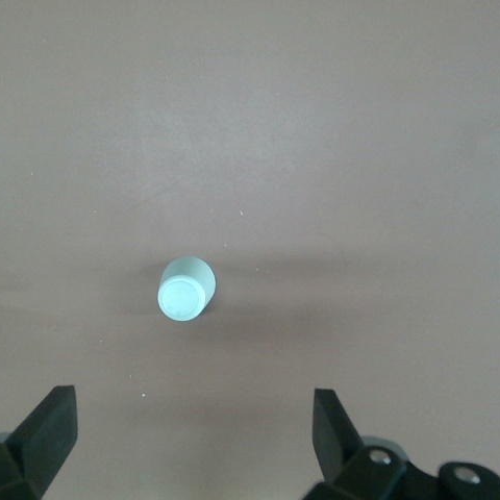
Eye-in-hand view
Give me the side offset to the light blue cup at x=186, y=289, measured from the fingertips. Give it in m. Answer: About 0.03 m left.
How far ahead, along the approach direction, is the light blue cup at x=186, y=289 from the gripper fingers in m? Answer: Roughly 0.31 m ahead of the tips.
